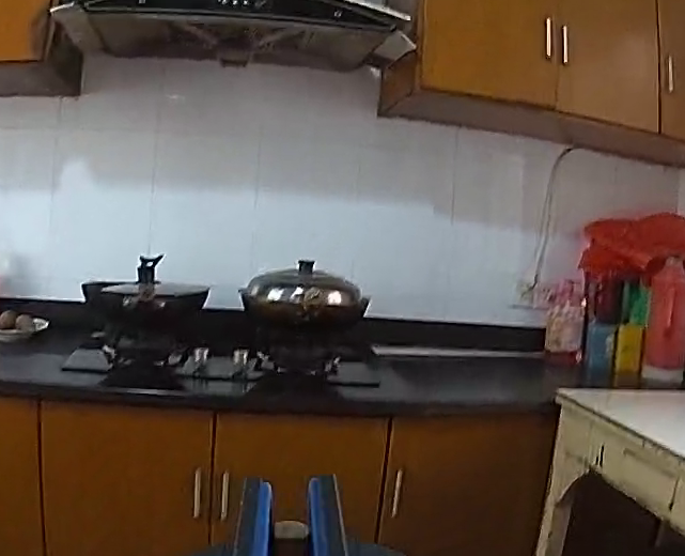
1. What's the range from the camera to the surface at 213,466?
About 1.32 m.
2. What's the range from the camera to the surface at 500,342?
About 2.00 m.
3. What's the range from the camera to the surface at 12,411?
About 1.23 m.
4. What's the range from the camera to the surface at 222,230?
About 1.84 m.
